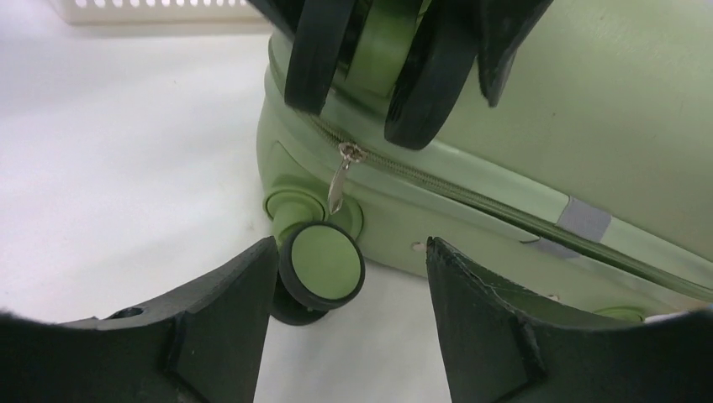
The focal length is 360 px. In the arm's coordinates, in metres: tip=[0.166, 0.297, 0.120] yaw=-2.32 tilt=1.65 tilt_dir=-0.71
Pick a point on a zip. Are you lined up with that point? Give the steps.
Zip: at (335, 136)
Where the gripper would land if it went straight down: (350, 243)
Offset right in the image ≈ -0.011 m
Offset up in the image ≈ 0.061 m
Image right, in the arm's axes = (cos(yaw), sin(yaw)) = (cos(-2.32), sin(-2.32)) = (-0.681, -0.732)
Image up, in the arm's axes = (-sin(yaw), cos(yaw)) = (0.732, -0.681)
Move = offset right * image right + offset up * image up = -0.011 * (-0.681, -0.732) + 0.061 * (0.732, -0.681) = (0.052, -0.033) m
New position = tip + move = (0.166, 0.297) + (0.052, -0.033) = (0.218, 0.264) m
Length of the move = sqrt(0.052^2 + (-0.033)^2) = 0.062 m
Lined up (within 0.02 m)? 0.062 >= 0.02, so no
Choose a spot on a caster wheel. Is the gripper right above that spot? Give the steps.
Caster wheel: at (323, 272)
Where the gripper would land if it went straight down: (350, 243)
Offset right in the image ≈ 0.009 m, ignoring height (the point only appears left of the landing spot because of the viewpoint)
Offset up in the image ≈ 0.029 m, ignoring height (the point only appears below the landing spot because of the viewpoint)
Image right, in the arm's axes = (cos(yaw), sin(yaw)) = (cos(-2.32), sin(-2.32)) = (-0.681, -0.732)
Image up, in the arm's axes = (-sin(yaw), cos(yaw)) = (0.732, -0.681)
Move = offset right * image right + offset up * image up = 0.009 * (-0.681, -0.732) + 0.029 * (0.732, -0.681) = (0.015, -0.026) m
New position = tip + move = (0.166, 0.297) + (0.015, -0.026) = (0.181, 0.271) m
Length of the move = sqrt(0.015^2 + (-0.026)^2) = 0.030 m
Lined up (within 0.02 m)? 0.030 >= 0.02, so no
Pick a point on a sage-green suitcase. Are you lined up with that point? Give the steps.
Sage-green suitcase: at (557, 180)
Where the gripper would land if it went straight down: (350, 243)
Offset right in the image ≈ 0.107 m
Offset up in the image ≈ 0.051 m
Image right, in the arm's axes = (cos(yaw), sin(yaw)) = (cos(-2.32), sin(-2.32)) = (-0.681, -0.732)
Image up, in the arm's axes = (-sin(yaw), cos(yaw)) = (0.732, -0.681)
Move = offset right * image right + offset up * image up = 0.107 * (-0.681, -0.732) + 0.051 * (0.732, -0.681) = (-0.036, -0.113) m
New position = tip + move = (0.166, 0.297) + (-0.036, -0.113) = (0.130, 0.184) m
Length of the move = sqrt((-0.036)^2 + (-0.113)^2) = 0.119 m
Lined up (within 0.02 m)? 0.119 >= 0.02, so no
